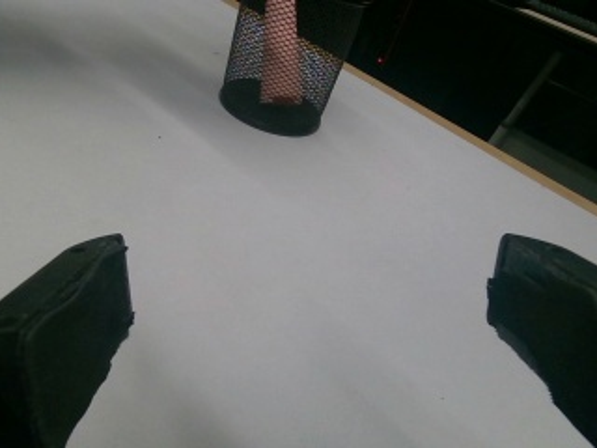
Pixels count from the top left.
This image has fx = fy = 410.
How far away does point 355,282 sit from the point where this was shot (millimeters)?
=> 202 mm
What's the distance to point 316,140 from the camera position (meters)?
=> 0.309 m
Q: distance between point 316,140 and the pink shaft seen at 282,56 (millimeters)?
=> 68 mm
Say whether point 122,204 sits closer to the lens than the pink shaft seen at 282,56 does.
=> yes
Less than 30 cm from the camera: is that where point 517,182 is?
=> no
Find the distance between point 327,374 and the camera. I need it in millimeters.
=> 157 mm
